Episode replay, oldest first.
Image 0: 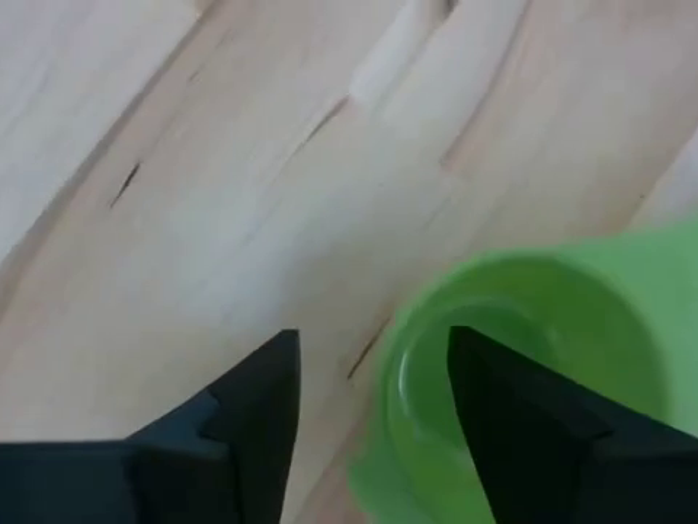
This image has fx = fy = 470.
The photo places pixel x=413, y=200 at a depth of 13.1 centimeters.
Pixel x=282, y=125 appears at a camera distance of 12.9 centimeters.
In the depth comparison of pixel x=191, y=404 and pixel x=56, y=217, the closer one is pixel x=191, y=404.
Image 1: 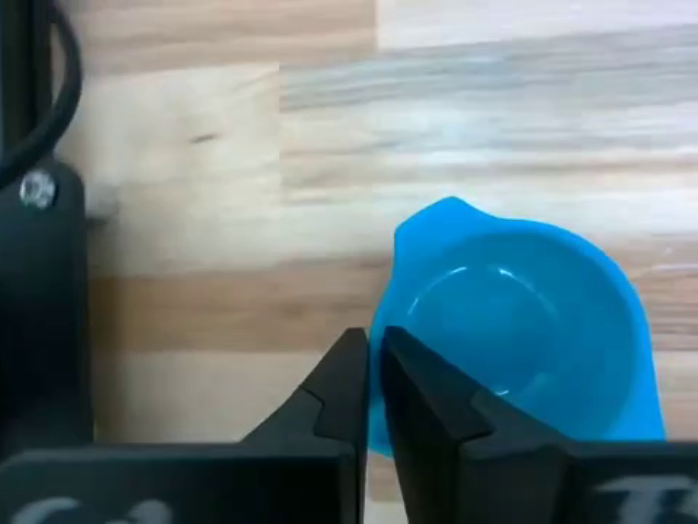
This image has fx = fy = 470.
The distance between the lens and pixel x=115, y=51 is 16.8 centimeters.
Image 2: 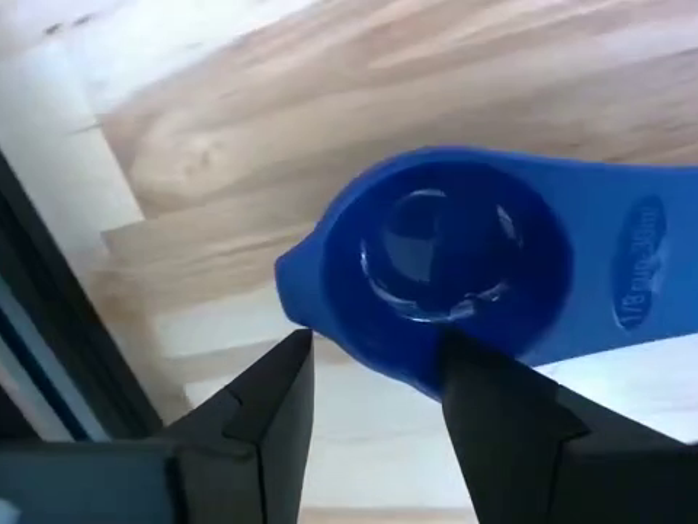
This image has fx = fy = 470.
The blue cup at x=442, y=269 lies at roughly 11.1 centimeters from the camera.
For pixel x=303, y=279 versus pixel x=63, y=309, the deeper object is pixel x=63, y=309.
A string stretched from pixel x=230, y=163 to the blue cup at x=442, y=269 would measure 6.3 centimeters.
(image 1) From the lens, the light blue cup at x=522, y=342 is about 12.5 centimeters away.
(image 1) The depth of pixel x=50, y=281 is 12.7 centimeters.
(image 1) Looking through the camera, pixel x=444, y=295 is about 12.7 centimeters away.
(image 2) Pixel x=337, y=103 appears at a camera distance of 11.3 centimeters.
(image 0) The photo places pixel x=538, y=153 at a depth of 13.5 centimeters.
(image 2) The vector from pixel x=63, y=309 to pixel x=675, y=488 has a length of 15.6 centimeters.
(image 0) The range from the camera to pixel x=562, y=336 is 12.4 centimeters.
